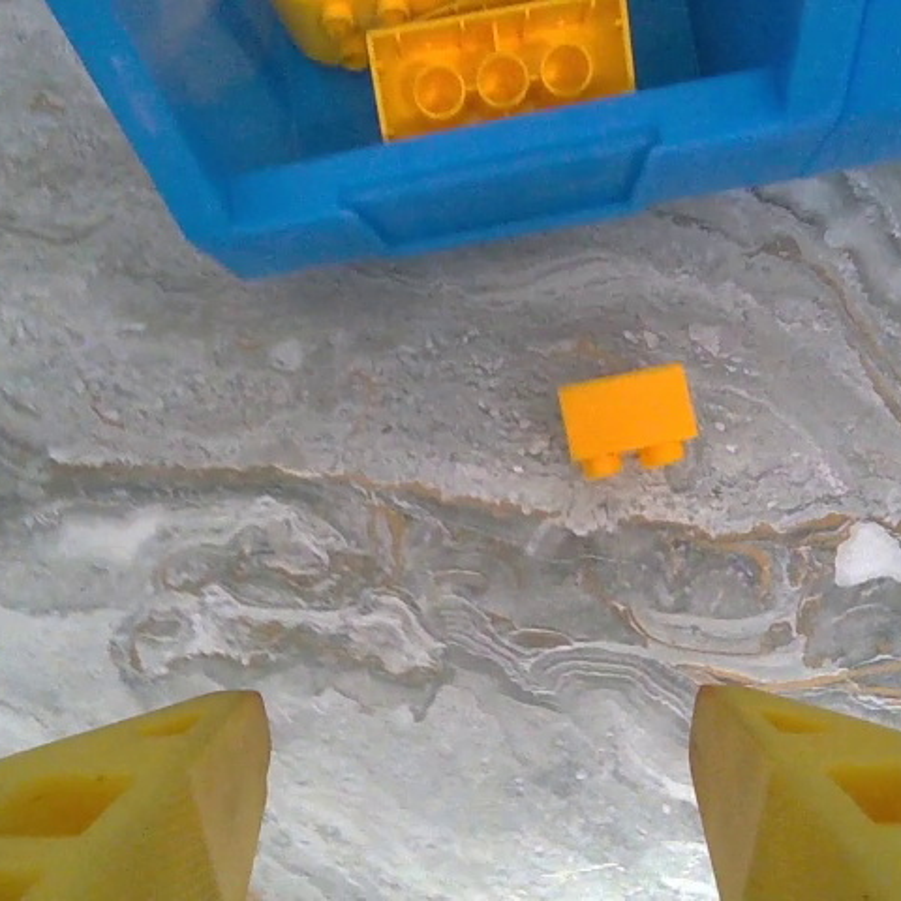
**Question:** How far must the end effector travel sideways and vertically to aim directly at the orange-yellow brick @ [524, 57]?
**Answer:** 1.2 cm right, 8.2 cm up

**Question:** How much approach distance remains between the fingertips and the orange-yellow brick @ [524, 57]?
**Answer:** 14.2 cm

